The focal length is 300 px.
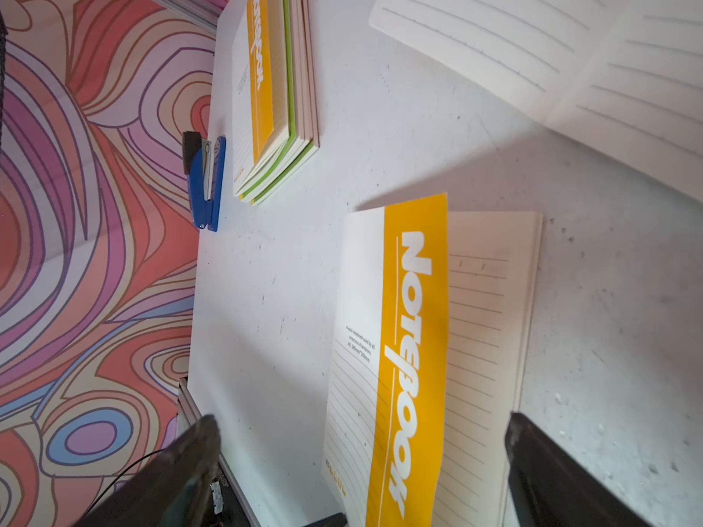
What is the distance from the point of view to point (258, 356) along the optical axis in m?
0.370

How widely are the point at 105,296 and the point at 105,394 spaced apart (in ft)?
0.584

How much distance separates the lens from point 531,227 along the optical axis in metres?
0.141

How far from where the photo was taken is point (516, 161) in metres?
0.149

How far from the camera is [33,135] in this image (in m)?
0.511

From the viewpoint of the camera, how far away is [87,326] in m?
0.571

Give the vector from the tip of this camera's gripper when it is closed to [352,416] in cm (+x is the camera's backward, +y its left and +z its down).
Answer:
(-13.5, 0.4, 6.0)

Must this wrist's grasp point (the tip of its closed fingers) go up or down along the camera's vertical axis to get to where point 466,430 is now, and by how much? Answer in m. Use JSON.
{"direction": "down", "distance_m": 0.035}

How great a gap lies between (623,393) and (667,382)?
0.56 inches

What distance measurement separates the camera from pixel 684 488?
98 mm

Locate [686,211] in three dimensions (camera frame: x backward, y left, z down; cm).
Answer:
(-10.1, -12.2, -1.8)

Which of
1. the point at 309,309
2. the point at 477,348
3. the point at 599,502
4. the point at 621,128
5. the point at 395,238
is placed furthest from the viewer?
the point at 309,309

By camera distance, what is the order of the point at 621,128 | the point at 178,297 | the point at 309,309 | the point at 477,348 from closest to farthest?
the point at 621,128 < the point at 477,348 < the point at 309,309 < the point at 178,297

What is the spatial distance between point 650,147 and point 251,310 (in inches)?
15.29

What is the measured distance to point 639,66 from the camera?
11.4cm

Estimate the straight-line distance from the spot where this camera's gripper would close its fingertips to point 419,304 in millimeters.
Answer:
79

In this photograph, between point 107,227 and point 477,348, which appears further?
point 107,227

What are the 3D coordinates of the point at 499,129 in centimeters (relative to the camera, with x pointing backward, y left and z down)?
(-15.7, -8.1, -6.8)

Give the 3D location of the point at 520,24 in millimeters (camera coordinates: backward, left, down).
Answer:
(-147, -87, -114)

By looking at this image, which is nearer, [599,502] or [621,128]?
[599,502]

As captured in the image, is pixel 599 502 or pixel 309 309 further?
pixel 309 309

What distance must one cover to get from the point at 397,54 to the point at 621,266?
19.6 cm

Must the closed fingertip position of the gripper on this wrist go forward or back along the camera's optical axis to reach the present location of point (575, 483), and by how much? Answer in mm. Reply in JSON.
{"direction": "back", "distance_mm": 32}

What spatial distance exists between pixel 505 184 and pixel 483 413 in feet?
0.373

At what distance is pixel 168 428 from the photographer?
665 millimetres

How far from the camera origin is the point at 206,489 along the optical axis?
89mm

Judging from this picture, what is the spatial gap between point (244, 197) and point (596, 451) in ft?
1.246
